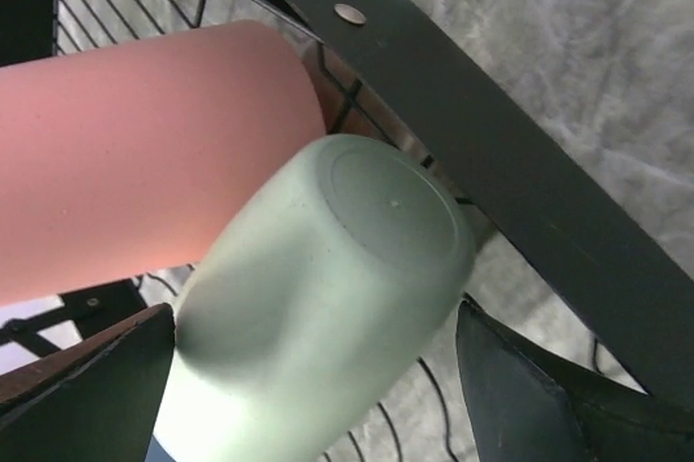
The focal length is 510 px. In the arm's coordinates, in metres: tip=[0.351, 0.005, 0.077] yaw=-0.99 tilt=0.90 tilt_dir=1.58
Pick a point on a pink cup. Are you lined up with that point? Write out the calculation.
Pink cup: pixel (136, 184)
Where the gripper would land, going straight down: (312, 318)
Error right in the image ≈ -0.044 m
Error up in the image ≈ 0.036 m
Image right, in the arm's axes = (cos(yaw), sin(yaw)) = (cos(-0.99), sin(-0.99)) = (0.549, -0.836)
Image up, in the arm's axes = (-sin(yaw), cos(yaw)) = (0.836, 0.549)
Move = error right × image right + error up × image up = -0.044 × (0.549, -0.836) + 0.036 × (0.836, 0.549) = (0.006, 0.057) m
Target = tip + move = (0.351, 0.005) + (0.006, 0.057) = (0.357, 0.062) m
Length of the move = √(0.006² + 0.057²) = 0.057 m
Lined up (within 0.02 m)? 0.057 ≥ 0.02, so no
